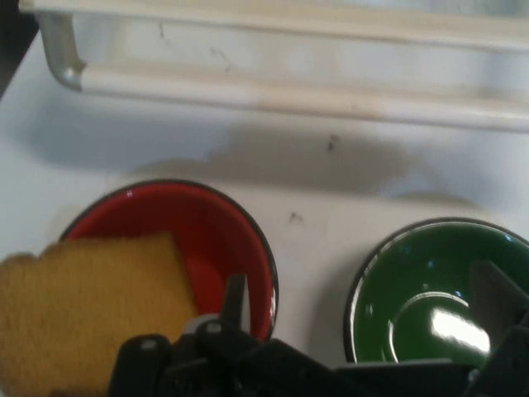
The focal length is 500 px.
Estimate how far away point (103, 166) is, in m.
0.41
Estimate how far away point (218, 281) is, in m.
0.38
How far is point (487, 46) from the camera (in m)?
0.28
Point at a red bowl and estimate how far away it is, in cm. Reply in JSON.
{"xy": [221, 243], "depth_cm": 37.3}
